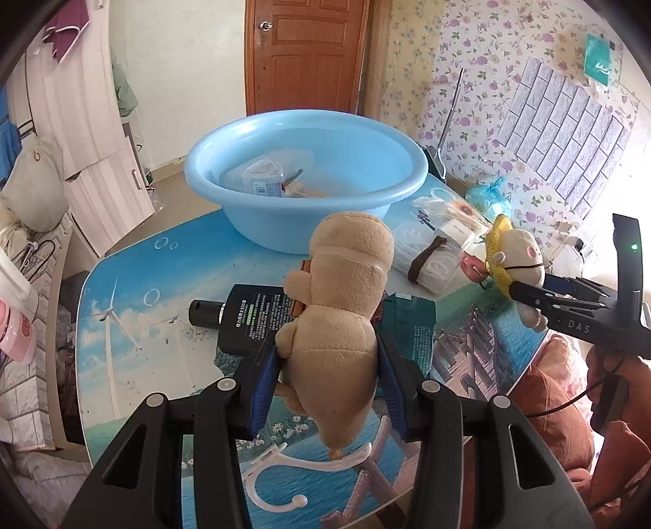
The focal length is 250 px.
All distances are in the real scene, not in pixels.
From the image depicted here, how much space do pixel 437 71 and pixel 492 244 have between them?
154.3cm

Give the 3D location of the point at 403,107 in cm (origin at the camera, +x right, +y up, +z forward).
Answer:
(52.9, 115.6, 141.4)

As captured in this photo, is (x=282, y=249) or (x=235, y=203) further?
(x=282, y=249)

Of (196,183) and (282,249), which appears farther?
(282,249)

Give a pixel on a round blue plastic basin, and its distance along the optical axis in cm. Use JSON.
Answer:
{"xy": [305, 179], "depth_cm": 31.8}

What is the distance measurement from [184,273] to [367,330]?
0.210 metres

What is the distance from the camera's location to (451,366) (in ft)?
0.611

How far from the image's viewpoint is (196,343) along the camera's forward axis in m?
0.186

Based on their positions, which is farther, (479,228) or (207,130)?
(207,130)

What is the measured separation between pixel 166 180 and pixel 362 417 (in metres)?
1.689

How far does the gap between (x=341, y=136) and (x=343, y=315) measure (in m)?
0.297

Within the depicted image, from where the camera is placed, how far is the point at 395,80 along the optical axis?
132.9 cm

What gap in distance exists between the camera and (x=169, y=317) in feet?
0.648

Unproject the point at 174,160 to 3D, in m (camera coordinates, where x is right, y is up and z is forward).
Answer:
(-0.964, 0.706, 1.253)

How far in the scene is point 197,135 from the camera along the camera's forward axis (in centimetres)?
123.1

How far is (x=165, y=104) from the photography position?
952 mm

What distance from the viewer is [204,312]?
18.1 centimetres

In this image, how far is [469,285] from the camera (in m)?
0.245
